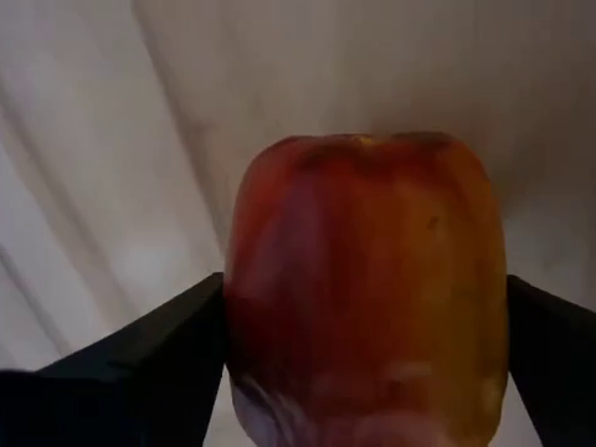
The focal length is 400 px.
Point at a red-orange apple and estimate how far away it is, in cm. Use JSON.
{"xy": [369, 273], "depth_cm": 7.6}
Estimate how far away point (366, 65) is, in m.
0.119
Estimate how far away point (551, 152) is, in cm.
11.7
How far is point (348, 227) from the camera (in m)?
0.076
